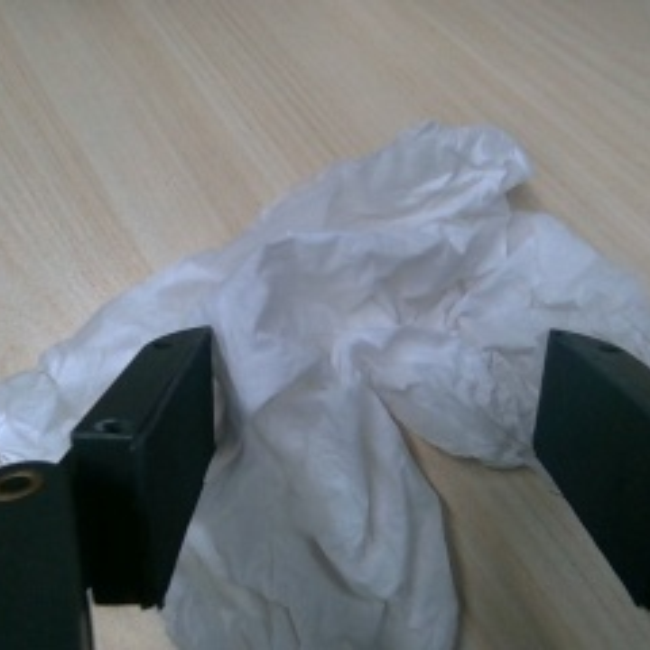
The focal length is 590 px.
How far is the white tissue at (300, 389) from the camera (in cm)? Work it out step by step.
True size ~ 7.2 cm
Edges: (200, 255), (454, 596)
Size in pixels = sqrt((454 - 200)**2 + (596 - 255)**2) = 425 px
Distance from the camera = focal length * true size / size in pixels = 590 * 7.2 / 425 = 10.0 cm
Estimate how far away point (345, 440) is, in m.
0.088
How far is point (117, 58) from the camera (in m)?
0.155
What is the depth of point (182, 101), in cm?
14.7
